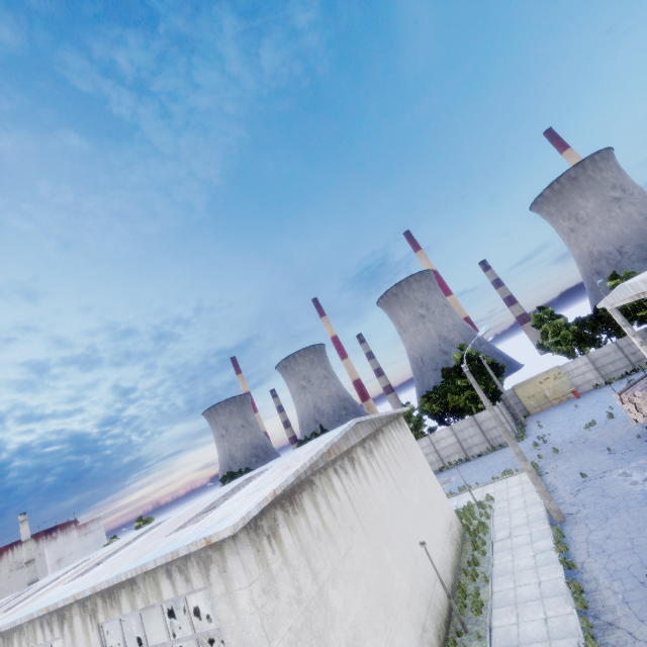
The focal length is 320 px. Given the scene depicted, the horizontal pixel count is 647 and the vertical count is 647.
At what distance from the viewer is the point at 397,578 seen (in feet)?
40.5

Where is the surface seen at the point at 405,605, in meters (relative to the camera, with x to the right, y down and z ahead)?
(3.03, 10.36, 11.90)

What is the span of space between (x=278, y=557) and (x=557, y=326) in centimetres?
5160

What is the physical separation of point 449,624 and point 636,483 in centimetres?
1191

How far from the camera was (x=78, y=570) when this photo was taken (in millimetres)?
17406

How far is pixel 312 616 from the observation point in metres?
8.63

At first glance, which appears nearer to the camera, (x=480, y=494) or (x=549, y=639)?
(x=549, y=639)

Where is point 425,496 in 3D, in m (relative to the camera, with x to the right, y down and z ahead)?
(5.73, 9.78, 18.25)

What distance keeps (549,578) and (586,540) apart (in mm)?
2755

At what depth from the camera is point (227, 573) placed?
8.03 metres

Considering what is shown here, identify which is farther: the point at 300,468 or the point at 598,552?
the point at 598,552

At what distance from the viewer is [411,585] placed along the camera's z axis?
12.8 m

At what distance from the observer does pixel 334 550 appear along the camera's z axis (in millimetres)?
10523

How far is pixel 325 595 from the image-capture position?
929 centimetres

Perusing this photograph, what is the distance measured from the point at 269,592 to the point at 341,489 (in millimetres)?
4949

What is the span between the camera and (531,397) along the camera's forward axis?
40.1 m

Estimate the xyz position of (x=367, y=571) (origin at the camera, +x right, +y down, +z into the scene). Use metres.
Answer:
(1.53, 8.62, 11.23)

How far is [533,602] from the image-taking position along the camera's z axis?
41.0ft

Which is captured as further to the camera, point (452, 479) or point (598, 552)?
point (452, 479)

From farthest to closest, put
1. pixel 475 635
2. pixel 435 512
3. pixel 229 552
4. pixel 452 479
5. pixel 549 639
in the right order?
1. pixel 452 479
2. pixel 435 512
3. pixel 475 635
4. pixel 549 639
5. pixel 229 552

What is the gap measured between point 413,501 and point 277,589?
10.7 metres

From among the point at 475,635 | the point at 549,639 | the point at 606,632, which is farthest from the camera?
the point at 475,635

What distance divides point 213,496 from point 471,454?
29.3 m
